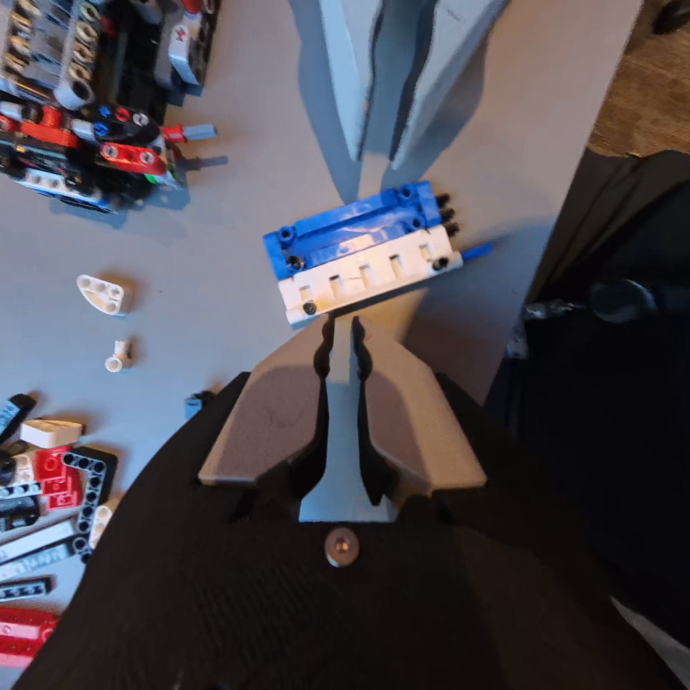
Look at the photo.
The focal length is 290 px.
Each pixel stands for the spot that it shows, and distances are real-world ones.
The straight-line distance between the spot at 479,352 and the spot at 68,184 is 208 millimeters.
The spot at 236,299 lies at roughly 155 millimeters from the camera.
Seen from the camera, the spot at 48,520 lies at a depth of 158 millimeters.
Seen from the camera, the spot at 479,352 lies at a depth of 156 millimeters.
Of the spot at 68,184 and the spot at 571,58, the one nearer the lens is the spot at 68,184.
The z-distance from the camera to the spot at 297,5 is 149 millimeters.
